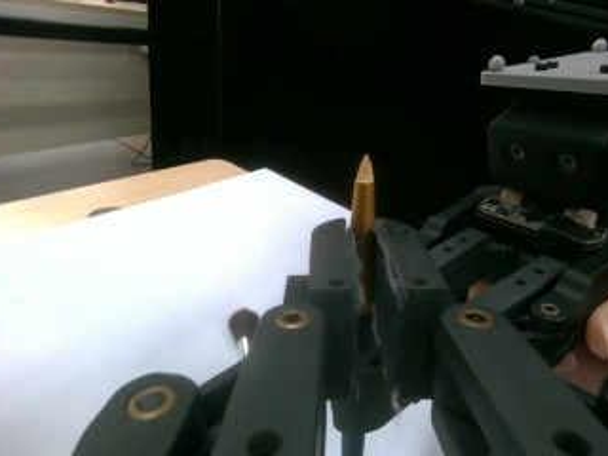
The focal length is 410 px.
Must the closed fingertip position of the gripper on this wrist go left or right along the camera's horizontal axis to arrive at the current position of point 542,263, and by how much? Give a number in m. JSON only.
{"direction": "right", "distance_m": 0.069}

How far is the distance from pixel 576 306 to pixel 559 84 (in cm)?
7.6

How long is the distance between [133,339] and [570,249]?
0.30m

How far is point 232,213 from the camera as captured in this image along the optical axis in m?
0.52

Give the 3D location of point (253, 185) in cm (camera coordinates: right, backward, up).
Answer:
(-7.2, -60.1, 6.2)

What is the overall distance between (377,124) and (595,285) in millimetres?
1064

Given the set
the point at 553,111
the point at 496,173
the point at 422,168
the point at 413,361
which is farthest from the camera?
the point at 422,168

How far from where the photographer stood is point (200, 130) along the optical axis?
150.4 centimetres

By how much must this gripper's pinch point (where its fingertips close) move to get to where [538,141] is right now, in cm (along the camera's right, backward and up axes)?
(7.3, -3.6, 4.0)

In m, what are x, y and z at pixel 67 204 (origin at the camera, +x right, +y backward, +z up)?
(-0.280, -0.499, 0.028)

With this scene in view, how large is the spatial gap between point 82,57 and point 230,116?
560 mm

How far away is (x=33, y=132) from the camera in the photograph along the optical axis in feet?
4.80

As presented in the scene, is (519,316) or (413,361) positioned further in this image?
(519,316)

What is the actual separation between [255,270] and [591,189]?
1.073 feet

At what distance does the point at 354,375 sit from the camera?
3.43 inches

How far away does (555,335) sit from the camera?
116 millimetres

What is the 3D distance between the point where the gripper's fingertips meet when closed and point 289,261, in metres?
0.34

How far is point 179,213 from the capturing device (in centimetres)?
49.4

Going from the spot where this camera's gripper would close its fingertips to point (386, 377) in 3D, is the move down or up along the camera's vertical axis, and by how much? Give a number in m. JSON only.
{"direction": "down", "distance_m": 0.025}

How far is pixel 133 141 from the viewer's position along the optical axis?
2.04m

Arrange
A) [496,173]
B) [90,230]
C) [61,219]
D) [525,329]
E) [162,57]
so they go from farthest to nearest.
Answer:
[162,57]
[61,219]
[90,230]
[496,173]
[525,329]

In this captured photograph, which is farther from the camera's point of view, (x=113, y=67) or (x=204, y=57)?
(x=113, y=67)

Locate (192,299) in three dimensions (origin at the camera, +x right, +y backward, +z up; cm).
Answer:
(-9.8, -37.0, -6.3)

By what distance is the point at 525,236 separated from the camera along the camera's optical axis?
0.15 m

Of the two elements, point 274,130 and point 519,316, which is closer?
point 519,316

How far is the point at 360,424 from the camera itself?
11.2cm

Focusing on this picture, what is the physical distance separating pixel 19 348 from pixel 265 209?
309 mm
